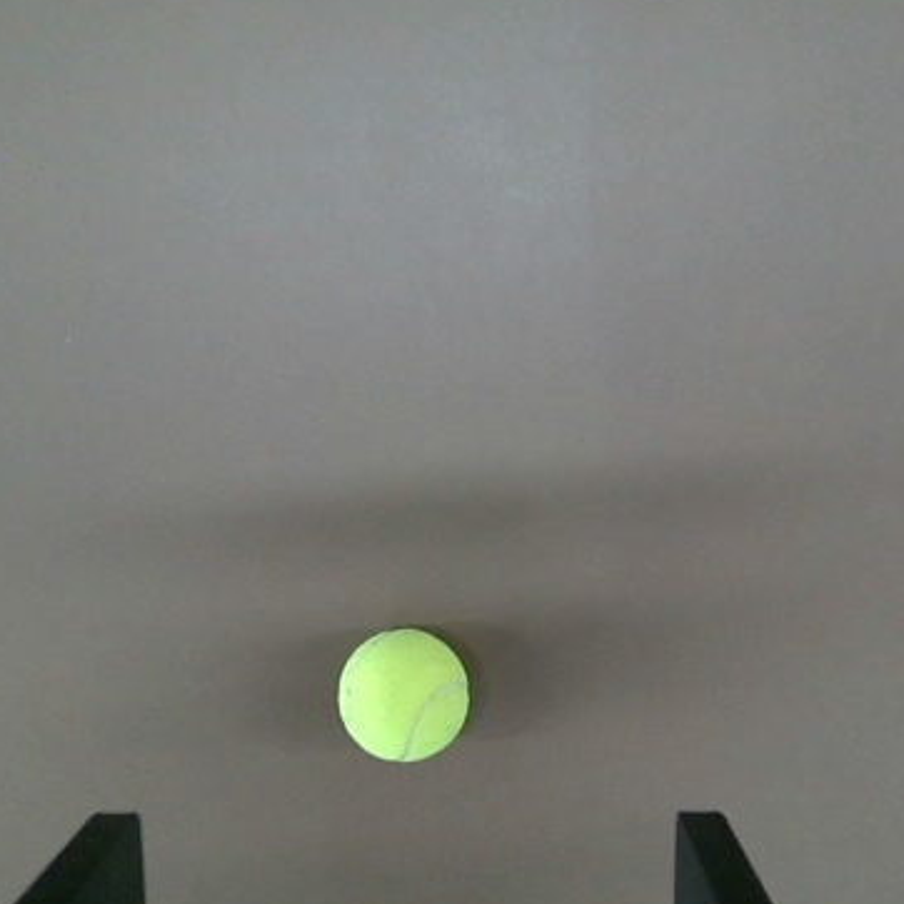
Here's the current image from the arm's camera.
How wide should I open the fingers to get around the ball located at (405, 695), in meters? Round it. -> 0.07 m.
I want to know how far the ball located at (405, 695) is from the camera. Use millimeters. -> 468 mm.
